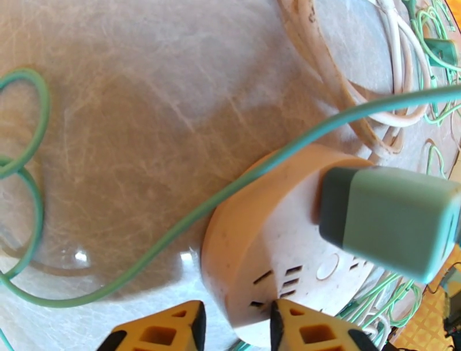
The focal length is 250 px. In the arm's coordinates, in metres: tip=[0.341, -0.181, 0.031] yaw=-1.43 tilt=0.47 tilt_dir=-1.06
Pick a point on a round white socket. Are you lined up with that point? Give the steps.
Round white socket: at (271, 254)
Where the gripper would land: (239, 304)
Gap right in the image: about 0.007 m
Gap up in the image: about 0.028 m
Image right, in the arm's axes = (cos(yaw), sin(yaw)) = (cos(-1.43), sin(-1.43)) = (0.140, -0.990)
Image up, in the arm's axes = (-sin(yaw), cos(yaw)) = (0.990, 0.140)
Move = gap right * image right + gap up * image up = 0.007 * (0.140, -0.990) + 0.028 * (0.990, 0.140) = (0.029, -0.003) m
Target = tip + move = (0.341, -0.181) + (0.029, -0.003) = (0.370, -0.184) m
Length of the move = sqrt(0.029^2 + (-0.003)^2) = 0.029 m
Lined up (within 0.02 m)? 0.029 >= 0.02, so no
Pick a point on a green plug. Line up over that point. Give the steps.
Green plug: at (392, 222)
Where the gripper would land: (239, 304)
Gap right in the image: about 0.029 m
Gap up in the image: about 0.046 m
Image right, in the arm's axes = (cos(yaw), sin(yaw)) = (cos(-1.43), sin(-1.43)) = (0.140, -0.990)
Image up, in the arm's axes = (-sin(yaw), cos(yaw)) = (0.990, 0.140)
Move = gap right * image right + gap up * image up = 0.029 * (0.140, -0.990) + 0.046 * (0.990, 0.140) = (0.050, -0.022) m
Target = tip + move = (0.341, -0.181) + (0.050, -0.022) = (0.391, -0.203) m
Length of the move = sqrt(0.050^2 + (-0.022)^2) = 0.055 m
Lined up before moving (within 0.02 m)? 0.055 >= 0.02, so no
